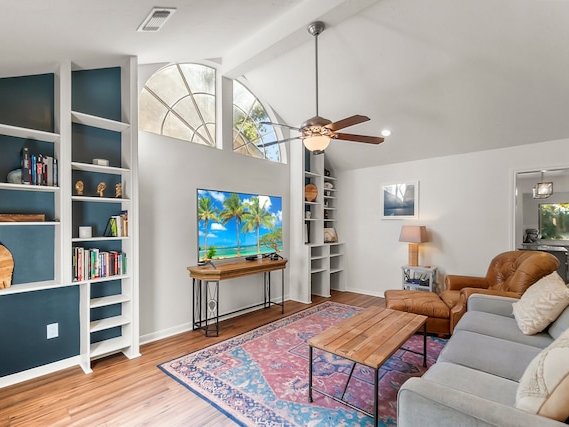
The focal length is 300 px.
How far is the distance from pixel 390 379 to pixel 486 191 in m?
3.18

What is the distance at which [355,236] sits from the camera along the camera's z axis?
5570mm

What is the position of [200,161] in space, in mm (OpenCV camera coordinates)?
(-1057, -653, 3726)

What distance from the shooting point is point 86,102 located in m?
2.85

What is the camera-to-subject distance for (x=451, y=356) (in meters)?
1.96

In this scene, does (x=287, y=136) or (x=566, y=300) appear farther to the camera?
(x=287, y=136)

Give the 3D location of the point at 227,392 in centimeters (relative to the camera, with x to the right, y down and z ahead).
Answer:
(-44, 137, 228)

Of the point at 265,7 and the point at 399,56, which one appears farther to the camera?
the point at 399,56

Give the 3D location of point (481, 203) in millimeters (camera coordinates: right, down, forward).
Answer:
(2833, -144, 4298)

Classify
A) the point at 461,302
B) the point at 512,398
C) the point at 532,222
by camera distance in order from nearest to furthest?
1. the point at 512,398
2. the point at 461,302
3. the point at 532,222

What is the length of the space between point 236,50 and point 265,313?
3455 mm

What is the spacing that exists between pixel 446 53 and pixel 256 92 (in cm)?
260

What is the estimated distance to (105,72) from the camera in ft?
9.75

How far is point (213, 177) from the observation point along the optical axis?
3862mm

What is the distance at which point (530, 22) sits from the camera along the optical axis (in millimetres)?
2628

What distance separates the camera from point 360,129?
447 centimetres

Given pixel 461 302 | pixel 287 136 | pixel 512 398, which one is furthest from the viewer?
pixel 287 136

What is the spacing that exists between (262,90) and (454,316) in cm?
389

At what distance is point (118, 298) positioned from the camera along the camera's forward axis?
9.54 ft

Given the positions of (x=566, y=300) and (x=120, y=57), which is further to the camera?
(x=120, y=57)

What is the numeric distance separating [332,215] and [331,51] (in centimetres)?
311

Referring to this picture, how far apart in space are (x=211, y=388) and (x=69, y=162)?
2.22 metres

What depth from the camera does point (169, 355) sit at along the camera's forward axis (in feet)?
9.60
